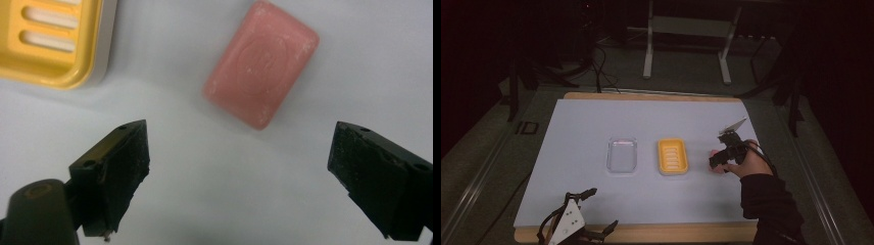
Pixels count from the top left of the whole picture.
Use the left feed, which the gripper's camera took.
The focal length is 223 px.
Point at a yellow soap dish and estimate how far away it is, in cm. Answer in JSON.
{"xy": [51, 41], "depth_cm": 16.4}
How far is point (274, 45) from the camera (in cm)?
14.6
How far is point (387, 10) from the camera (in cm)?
17.1
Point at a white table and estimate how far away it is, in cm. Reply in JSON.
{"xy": [204, 203], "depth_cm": 19.1}
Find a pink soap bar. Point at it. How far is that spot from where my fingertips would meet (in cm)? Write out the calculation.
Where the fingertips would meet: pixel (233, 135), depth ~ 11.2 cm
Pink soap bar: pixel (261, 63), depth ~ 14.7 cm
Ahead = object depth - fingertip depth = 14.7 - 11.2 = 3.5 cm
Right of the fingertips ~ 2.2 cm
Down from the fingertips ~ -4.5 cm
Total distance = sqrt(ahead**2 + right**2 + down**2) = sqrt(3.5**2 + 2.2**2 + (-4.5)**2) = 6.1 cm
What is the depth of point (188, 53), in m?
0.176
